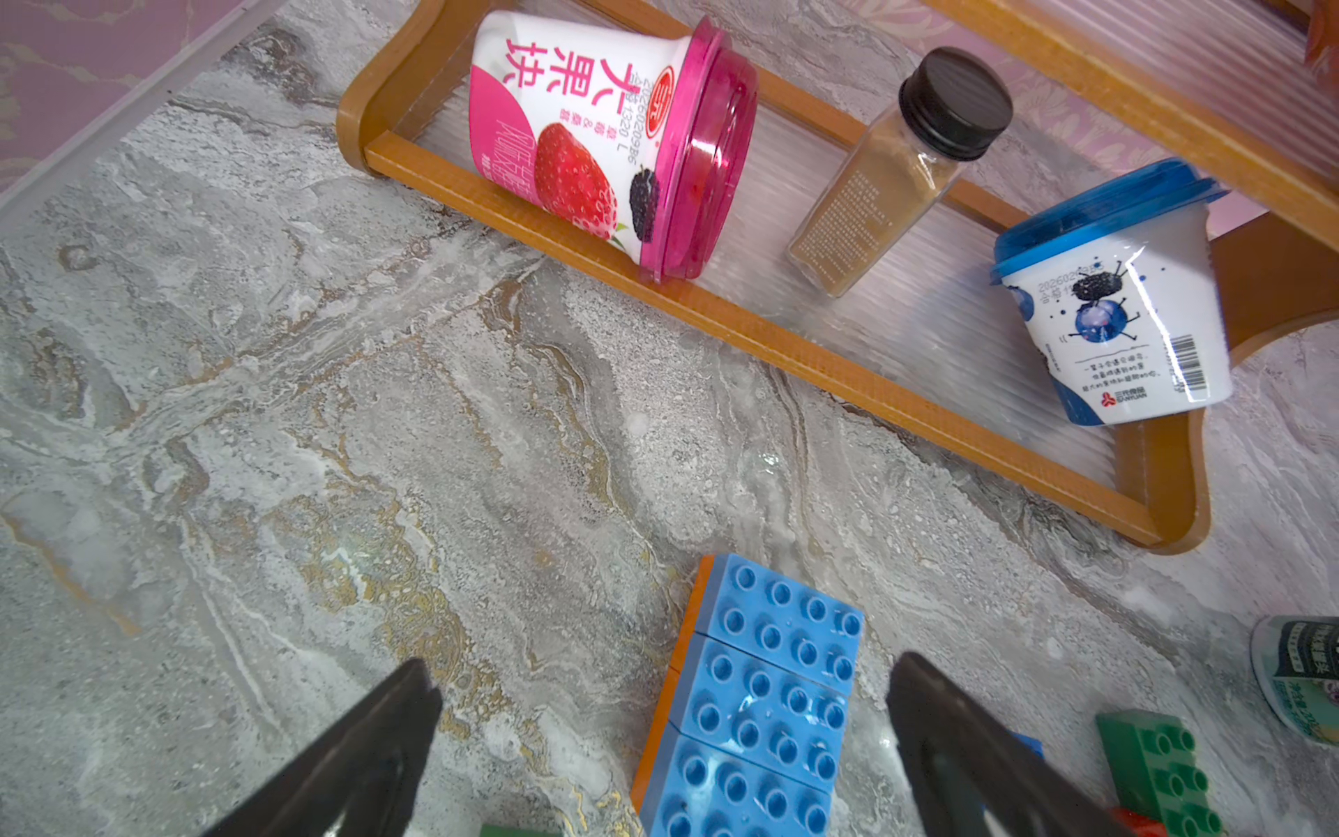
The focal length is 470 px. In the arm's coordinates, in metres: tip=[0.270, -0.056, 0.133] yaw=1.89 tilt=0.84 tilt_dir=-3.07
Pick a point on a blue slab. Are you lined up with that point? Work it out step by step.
Blue slab: at (746, 707)
Where the gripper would land if it went straight down: (591, 628)
Offset right in the picture ≈ 0.054 m
Offset up in the picture ≈ -0.024 m
Picture right, in the arm's axes = (cos(yaw), sin(yaw)) = (cos(1.89), sin(1.89)) = (-0.314, 0.949)
Picture up, in the arm's axes = (-sin(yaw), cos(yaw)) = (-0.949, -0.314)
Move = offset right · picture right + offset up · picture up = 0.054 · (-0.314, 0.949) + (-0.024) · (-0.949, -0.314) = (0.006, 0.059) m
New position = tip + move = (0.270, -0.056) + (0.006, 0.059) = (0.276, 0.003) m
Length of the move = √(0.006² + 0.059²) = 0.059 m
Lined up (within 0.02 m)? 0.059 ≥ 0.02, so no
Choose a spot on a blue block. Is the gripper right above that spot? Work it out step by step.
Blue block: at (764, 614)
Where the gripper would land if it went straight down: (591, 628)
Offset right in the picture ≈ 0.064 m
Offset up in the picture ≈ 0.006 m
Picture right, in the arm's axes = (cos(yaw), sin(yaw)) = (cos(1.89), sin(1.89)) = (-0.314, 0.949)
Picture up, in the arm's axes = (-sin(yaw), cos(yaw)) = (-0.949, -0.314)
Move = offset right · picture right + offset up · picture up = 0.064 · (-0.314, 0.949) + 0.006 · (-0.949, -0.314) = (-0.026, 0.059) m
New position = tip + move = (0.270, -0.056) + (-0.026, 0.059) = (0.244, 0.003) m
Length of the move = √((-0.026)² + 0.059²) = 0.064 m
Lined up (within 0.02 m)? 0.064 ≥ 0.02, so no
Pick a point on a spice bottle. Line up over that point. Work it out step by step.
Spice bottle: at (950, 111)
Where the gripper would land if it went straight down: (591, 628)
Offset right in the picture ≈ 0.112 m
Offset up in the picture ≈ 0.176 m
Picture right, in the arm's axes = (cos(yaw), sin(yaw)) = (cos(1.89), sin(1.89)) = (-0.314, 0.949)
Picture up, in the arm's axes = (-sin(yaw), cos(yaw)) = (-0.949, -0.314)
Move = offset right · picture right + offset up · picture up = 0.112 · (-0.314, 0.949) + 0.176 · (-0.949, -0.314) = (-0.202, 0.051) m
New position = tip + move = (0.270, -0.056) + (-0.202, 0.051) = (0.068, -0.005) m
Length of the move = √((-0.202)² + 0.051²) = 0.208 m
Lined up already (within 0.02 m)? 0.208 ≥ 0.02, so no
